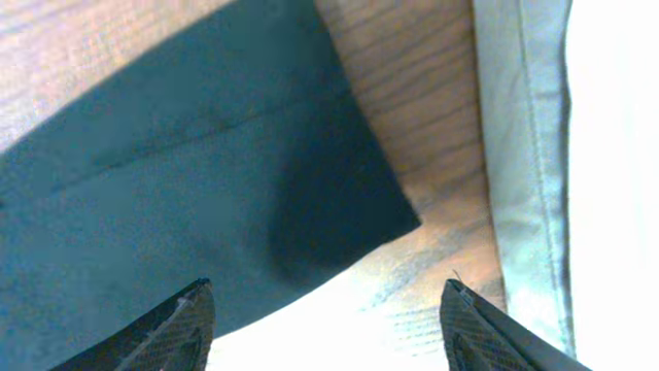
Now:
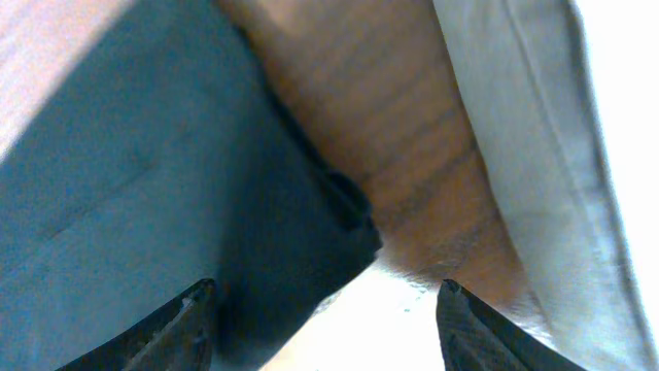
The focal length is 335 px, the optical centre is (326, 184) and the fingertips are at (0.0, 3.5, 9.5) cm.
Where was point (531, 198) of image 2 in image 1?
[516, 211]
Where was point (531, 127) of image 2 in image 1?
[526, 163]
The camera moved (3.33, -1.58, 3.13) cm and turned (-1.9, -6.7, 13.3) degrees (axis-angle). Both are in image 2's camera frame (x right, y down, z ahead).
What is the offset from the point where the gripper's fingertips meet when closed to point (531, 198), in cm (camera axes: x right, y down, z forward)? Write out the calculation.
Same point in image 1: (516, 211)
Lens distortion: small
Without the rotation = (516, 211) rotated by (1.9, 6.7, -13.3) degrees = (571, 149)
Parallax in y = 149 - 198 = -49 px
Pixels from centre = 149 - 184 = -35 px
Depth = (focal length * move down - pixels from centre * move ahead) / parallax = (335 * (-1.58) - (-35) * 3.13) / (-49) = (-529.3 - (-109.55)) / (-49) = -419.75 / (-49) = 8.6 cm
Right of the camera = (x - centre x) * depth / focal length = (531 - 326) * 8.6 / 335 = 5.3 cm
Down from the camera = (y - centre y) * depth / focal length = (198 - 184) * 8.6 / 335 = 0.4 cm
From the fingertips = (right, down, depth) - fingertips = (5.3, 0.4, 8.6) - (0.0, 3.5, 9.5) = (5.3, -3.1, -0.9) cm
Between the fingers? no
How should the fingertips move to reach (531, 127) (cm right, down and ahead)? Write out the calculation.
Same point in image 1: (526, 163)
Lens distortion: small
Without the rotation = (526, 163) rotated by (1.9, 6.7, -13.3) degrees = (571, 95)
Parallax in x = 571 - 531 = 40 px
Pixels from centre = 571 - 326 = 245 px
Depth = (focal length * move right - pixels from centre * move ahead) / parallax = (335 * 3.33 - 245 * 3.13) / 40 = (1115.55 - 766.85) / 40 = 348.7 / 40 = 8.7 cm
Right of the camera = (x - centre x) * depth / focal length = (531 - 326) * 8.7 / 335 = 5.3 cm
Down from the camera = (y - centre y) * depth / focal length = (127 - 184) * 8.7 / 335 = -1.5 cm
From the fingertips = (right, down, depth) - fingertips = (5.3, -1.5, 8.7) - (0.0, 3.5, 9.5) = (5.3, -5.0, -0.8) cm
Between the fingers? no
